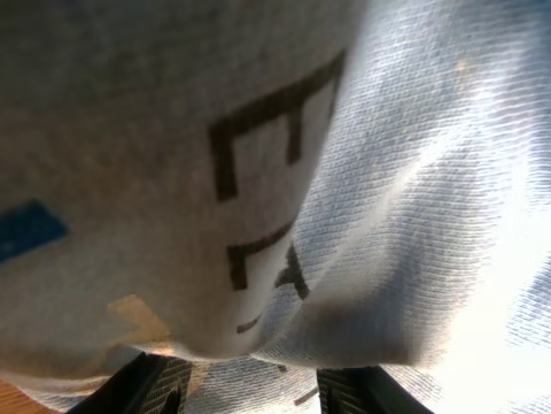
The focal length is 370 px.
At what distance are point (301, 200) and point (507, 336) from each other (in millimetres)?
64

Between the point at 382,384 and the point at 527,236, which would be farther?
the point at 527,236

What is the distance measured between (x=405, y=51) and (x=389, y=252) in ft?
0.13

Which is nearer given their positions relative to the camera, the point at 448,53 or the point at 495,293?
the point at 448,53

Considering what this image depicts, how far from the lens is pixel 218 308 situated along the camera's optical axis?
0.08 m

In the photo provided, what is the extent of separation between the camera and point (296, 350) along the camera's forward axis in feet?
0.29

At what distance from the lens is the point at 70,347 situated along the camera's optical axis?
0.255 ft

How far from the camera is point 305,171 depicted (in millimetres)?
71

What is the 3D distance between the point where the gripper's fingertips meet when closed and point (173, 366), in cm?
2.4

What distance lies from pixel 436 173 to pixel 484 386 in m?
0.06

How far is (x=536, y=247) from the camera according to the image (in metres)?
0.09

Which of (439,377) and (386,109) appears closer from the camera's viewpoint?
(386,109)

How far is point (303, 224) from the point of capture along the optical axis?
0.248ft

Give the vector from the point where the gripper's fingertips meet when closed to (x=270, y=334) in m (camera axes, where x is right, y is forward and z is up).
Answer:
(0.005, -0.010, 0.005)

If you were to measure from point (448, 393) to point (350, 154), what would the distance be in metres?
0.07

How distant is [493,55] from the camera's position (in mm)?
69

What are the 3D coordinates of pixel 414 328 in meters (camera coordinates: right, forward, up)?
(0.033, 0.090, -0.029)

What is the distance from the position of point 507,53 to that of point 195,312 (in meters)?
0.08

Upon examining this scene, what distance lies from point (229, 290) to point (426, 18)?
0.203ft

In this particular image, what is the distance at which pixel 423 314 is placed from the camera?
0.290 ft

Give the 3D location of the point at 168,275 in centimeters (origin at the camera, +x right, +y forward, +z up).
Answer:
(-2.1, 7.1, -1.3)

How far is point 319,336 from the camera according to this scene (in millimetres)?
88

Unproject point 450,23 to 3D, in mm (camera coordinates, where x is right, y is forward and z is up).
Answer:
(31, 67, 32)

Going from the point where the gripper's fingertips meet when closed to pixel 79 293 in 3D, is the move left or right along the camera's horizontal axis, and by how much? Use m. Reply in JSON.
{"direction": "left", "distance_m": 0.032}
